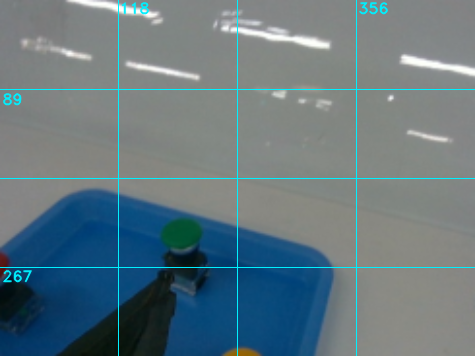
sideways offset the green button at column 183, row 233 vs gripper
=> left by 0.112 metres
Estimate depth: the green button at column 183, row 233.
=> roughly 0.348 metres
